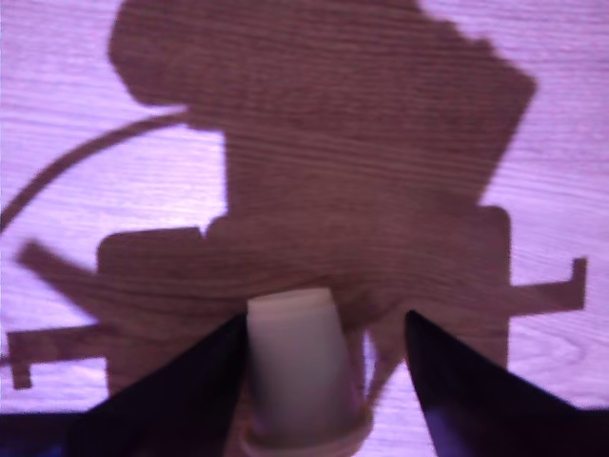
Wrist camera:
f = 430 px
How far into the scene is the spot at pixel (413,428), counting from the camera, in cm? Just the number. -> 14.4
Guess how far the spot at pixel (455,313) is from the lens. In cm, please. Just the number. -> 14.0
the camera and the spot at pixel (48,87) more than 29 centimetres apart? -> No.
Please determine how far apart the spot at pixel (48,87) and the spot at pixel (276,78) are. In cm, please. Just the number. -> 6.3
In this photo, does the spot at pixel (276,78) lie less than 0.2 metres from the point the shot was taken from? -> Yes.
